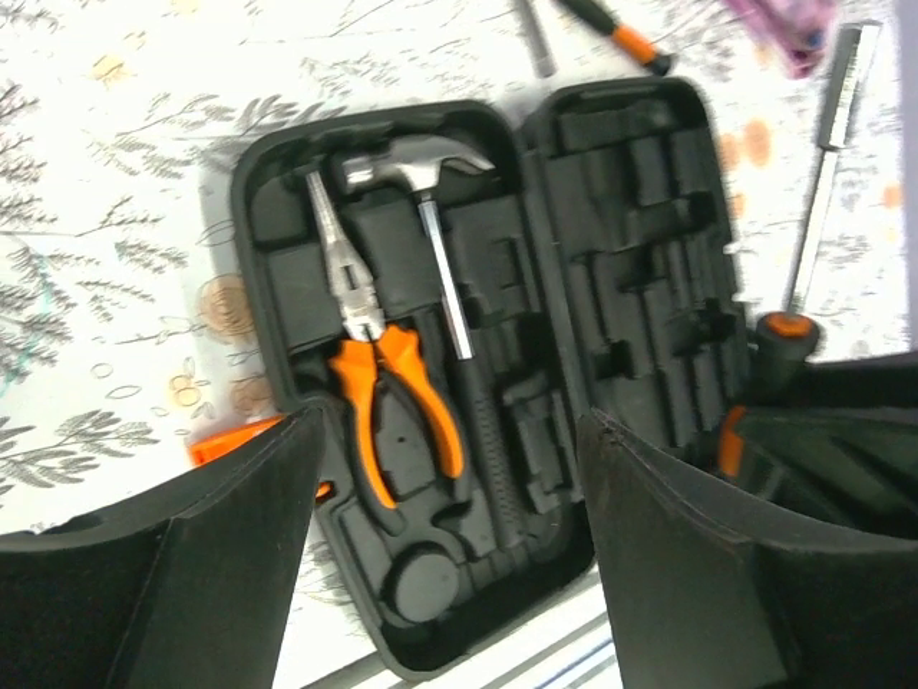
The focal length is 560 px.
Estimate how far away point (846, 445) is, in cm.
20.8
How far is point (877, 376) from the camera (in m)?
0.224
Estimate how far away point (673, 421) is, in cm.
35.2
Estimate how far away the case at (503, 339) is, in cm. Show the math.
True size ≈ 25.3 cm
Endpoints: (456, 102), (555, 593)
Apparent size = √((555 − 456)² + (593 − 102)²) = 501 px
Depth = focal length × true size ÷ apparent size = 560 × 25.3 ÷ 501 = 28.3 cm
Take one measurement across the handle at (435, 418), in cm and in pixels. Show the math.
True size ≈ 8.8 cm
Endpoints: (389, 325), (469, 487)
Apparent size = √((469 − 389)² + (487 − 325)²) = 181 px
